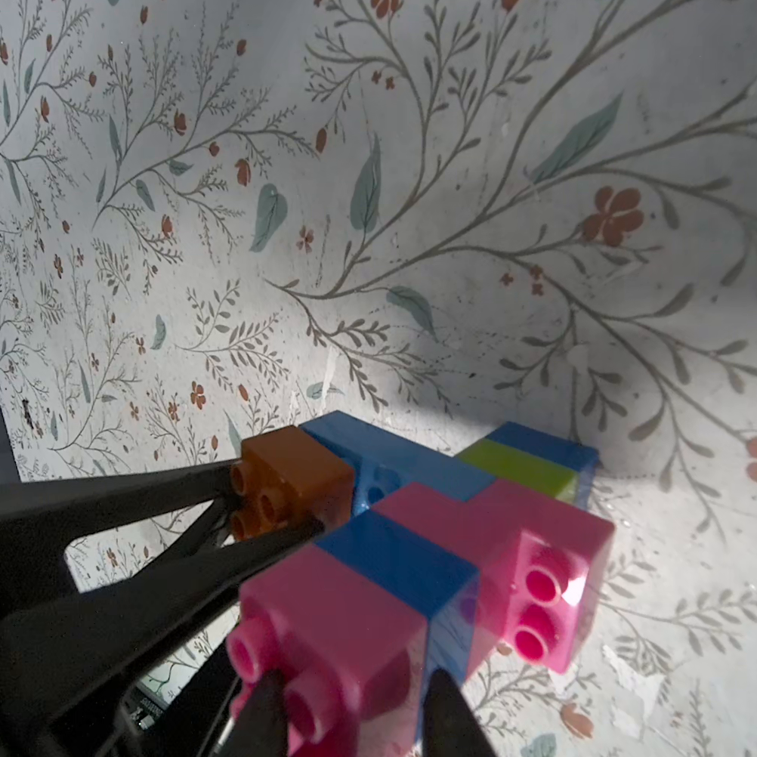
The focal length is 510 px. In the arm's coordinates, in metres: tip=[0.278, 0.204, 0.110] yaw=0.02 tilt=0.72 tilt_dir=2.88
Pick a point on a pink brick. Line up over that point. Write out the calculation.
Pink brick: pixel (326, 629)
Spot straight below the gripper: (366, 695)
Gap right in the picture: about -0.004 m
Gap up in the picture: about 0.015 m
Picture right, in the arm's axes = (cos(yaw), sin(yaw)) = (cos(0.02), sin(0.02)) = (1.000, 0.020)
Picture up, in the arm's axes = (-sin(yaw), cos(yaw)) = (-0.020, 1.000)
Move = gap right * picture right + gap up * picture up = -0.004 * (1.000, 0.020) + 0.015 * (-0.020, 1.000) = (-0.004, 0.015) m
Goal = tip + move = (0.278, 0.204) + (-0.004, 0.015) = (0.274, 0.219) m
Distance to move = sqrt((-0.004)^2 + 0.015^2) = 0.016 m
Lined up before the move (within 0.02 m)? 0.016 < 0.02, so yes
